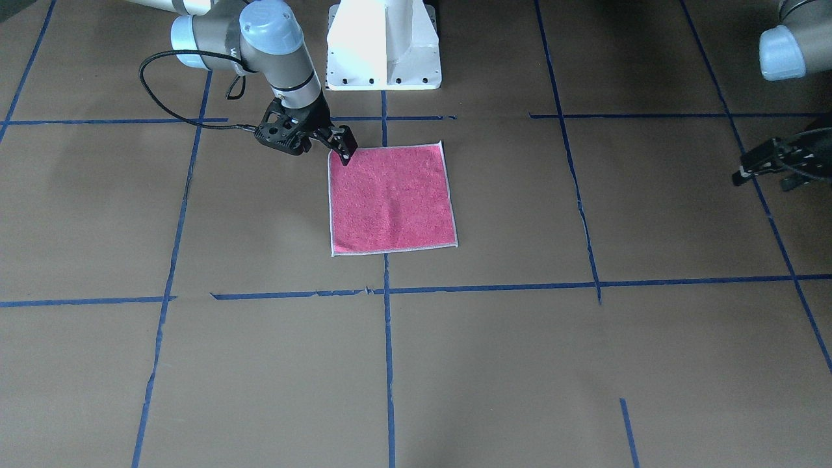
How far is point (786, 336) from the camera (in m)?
0.838
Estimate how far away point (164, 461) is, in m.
0.705
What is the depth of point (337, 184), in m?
0.918
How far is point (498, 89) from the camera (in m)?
1.050
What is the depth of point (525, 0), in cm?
118.2
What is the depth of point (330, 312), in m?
0.813
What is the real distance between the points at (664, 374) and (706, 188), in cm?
43.2
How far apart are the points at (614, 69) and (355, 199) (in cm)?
70.9
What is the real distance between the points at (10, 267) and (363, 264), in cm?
64.3
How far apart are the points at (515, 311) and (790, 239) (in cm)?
60.4
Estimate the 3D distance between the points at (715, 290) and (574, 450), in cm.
42.1
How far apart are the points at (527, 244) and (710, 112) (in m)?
0.587
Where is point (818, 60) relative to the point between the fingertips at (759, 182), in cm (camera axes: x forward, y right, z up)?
-13.3, -2.1, 14.9
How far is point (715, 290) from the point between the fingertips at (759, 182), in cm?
23.2
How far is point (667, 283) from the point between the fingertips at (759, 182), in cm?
23.5
